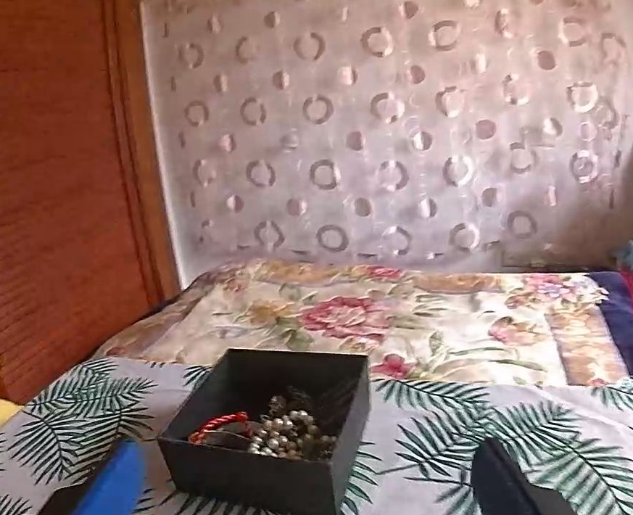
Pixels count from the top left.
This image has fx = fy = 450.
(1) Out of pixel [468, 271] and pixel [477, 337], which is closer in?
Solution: pixel [477, 337]
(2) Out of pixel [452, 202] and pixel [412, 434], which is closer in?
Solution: pixel [412, 434]
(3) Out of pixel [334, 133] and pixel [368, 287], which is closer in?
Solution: pixel [368, 287]
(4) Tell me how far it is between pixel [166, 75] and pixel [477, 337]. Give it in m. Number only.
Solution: 2.04
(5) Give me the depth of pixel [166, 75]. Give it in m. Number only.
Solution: 2.19
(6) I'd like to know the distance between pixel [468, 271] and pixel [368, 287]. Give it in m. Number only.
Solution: 0.92
